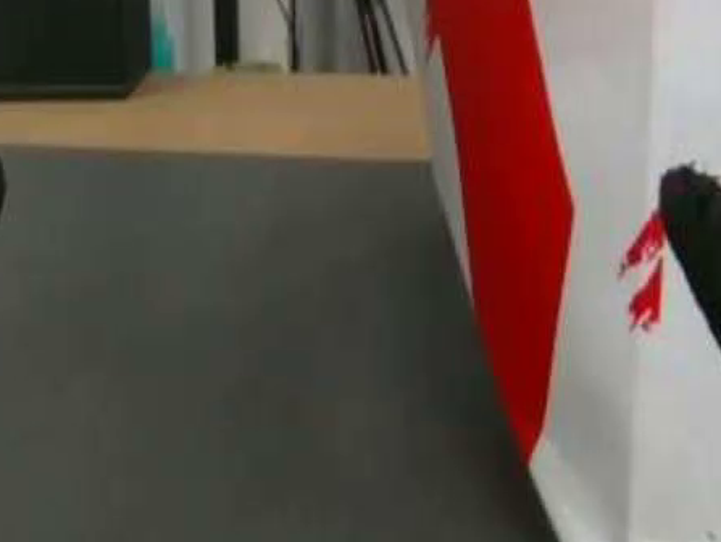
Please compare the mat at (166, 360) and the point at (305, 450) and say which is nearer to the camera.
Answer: point at (305, 450)
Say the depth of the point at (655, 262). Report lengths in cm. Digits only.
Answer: 20.1
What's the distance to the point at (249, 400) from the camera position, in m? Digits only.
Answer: 0.338
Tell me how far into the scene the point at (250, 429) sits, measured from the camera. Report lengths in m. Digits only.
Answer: 0.321
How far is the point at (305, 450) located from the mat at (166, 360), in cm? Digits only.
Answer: 8.6
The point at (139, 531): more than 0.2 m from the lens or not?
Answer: Yes
